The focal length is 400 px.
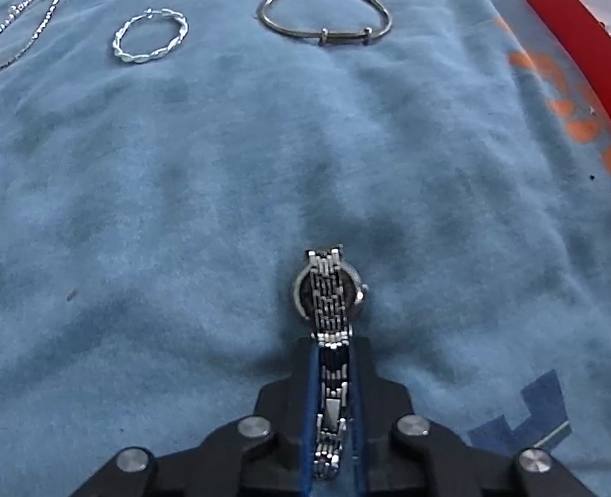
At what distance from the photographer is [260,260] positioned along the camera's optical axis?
0.123 m

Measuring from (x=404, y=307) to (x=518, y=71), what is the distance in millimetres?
142

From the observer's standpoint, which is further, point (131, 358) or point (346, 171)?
point (346, 171)

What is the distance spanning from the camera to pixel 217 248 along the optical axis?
0.408 ft

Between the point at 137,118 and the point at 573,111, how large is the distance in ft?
0.700

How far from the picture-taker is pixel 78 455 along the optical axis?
3.69 inches

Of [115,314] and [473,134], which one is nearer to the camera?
[115,314]

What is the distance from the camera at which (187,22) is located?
0.570 ft

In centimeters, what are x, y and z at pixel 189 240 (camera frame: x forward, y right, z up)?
(12.5, -3.8, 0.2)

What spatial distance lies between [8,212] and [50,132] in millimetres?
41

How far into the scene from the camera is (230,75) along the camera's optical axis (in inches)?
6.18

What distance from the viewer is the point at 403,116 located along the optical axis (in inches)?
5.88

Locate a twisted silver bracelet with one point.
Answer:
(150, 35)

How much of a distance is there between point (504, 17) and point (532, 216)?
16.2 centimetres

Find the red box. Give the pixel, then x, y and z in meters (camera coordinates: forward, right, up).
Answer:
[586,49], at (0.184, 0.177, 0.129)

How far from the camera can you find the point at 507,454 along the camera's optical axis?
101mm

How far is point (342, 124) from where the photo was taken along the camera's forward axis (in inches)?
5.78

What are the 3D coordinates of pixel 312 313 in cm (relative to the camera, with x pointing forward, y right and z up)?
(11.6, 0.2, -1.9)

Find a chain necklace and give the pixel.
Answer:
(39, 2)

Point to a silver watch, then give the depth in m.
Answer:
(331, 293), 0.117 m

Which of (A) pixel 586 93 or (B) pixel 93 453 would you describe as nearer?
(B) pixel 93 453

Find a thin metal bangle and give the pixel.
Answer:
(325,12)
